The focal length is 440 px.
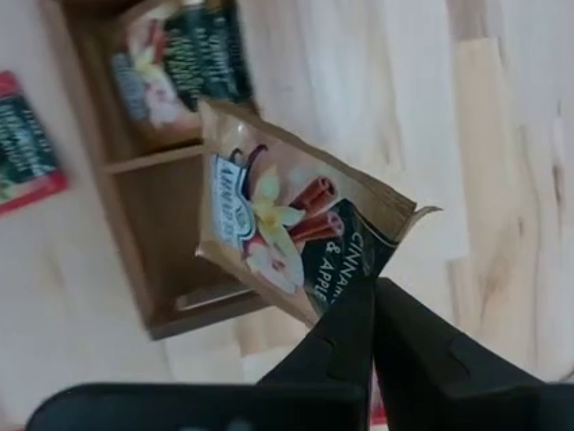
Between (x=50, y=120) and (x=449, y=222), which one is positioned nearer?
(x=50, y=120)

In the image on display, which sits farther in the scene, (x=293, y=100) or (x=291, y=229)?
(x=293, y=100)

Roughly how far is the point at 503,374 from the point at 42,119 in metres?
0.26

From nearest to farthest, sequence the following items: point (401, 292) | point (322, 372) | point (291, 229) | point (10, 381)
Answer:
1. point (322, 372)
2. point (401, 292)
3. point (291, 229)
4. point (10, 381)

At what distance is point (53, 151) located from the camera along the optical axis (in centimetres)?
24.9

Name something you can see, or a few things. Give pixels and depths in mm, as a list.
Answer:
- beige sachet (287, 230): 121 mm

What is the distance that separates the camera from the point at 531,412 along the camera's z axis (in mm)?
34

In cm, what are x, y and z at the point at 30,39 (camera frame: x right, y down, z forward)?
(-13.2, -9.1, 23.9)

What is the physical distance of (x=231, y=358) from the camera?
0.29 meters

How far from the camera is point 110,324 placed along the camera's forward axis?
10.72 inches

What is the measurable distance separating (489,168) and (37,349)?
12.26 inches

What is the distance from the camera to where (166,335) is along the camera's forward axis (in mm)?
214

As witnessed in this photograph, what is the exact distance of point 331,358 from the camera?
0.212 feet

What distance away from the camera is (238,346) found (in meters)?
0.29

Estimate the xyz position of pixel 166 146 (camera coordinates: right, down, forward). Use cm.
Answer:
(-6.1, -3.6, 23.3)

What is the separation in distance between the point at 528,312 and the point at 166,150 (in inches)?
11.49

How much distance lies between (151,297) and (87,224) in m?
0.07

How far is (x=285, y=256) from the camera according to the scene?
0.12 metres
